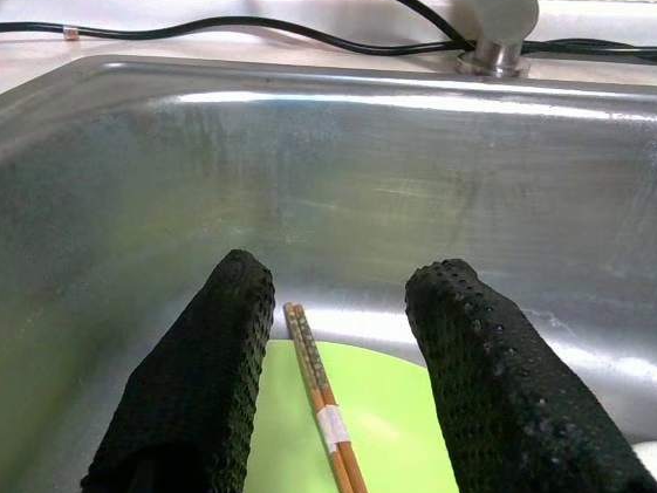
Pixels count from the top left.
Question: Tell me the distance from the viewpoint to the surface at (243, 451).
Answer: Approximately 7.0 cm

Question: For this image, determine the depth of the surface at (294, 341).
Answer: Approximately 32.3 cm

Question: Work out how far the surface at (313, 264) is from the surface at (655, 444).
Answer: Approximately 22.4 cm

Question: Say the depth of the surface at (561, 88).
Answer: Approximately 27.5 cm

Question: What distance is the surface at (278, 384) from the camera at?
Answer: Approximately 30.0 cm

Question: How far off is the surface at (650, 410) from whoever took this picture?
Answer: Approximately 30.3 cm

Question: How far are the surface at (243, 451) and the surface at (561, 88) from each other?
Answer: Approximately 28.1 cm

